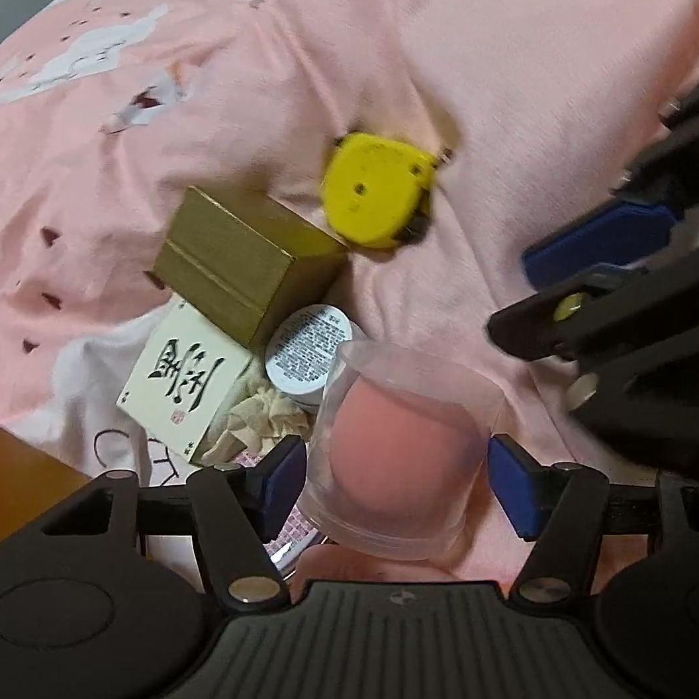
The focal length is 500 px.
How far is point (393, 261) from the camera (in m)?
0.21
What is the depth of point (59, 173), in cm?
28.3
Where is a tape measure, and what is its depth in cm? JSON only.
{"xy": [378, 183], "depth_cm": 20.4}
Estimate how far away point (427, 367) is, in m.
0.15
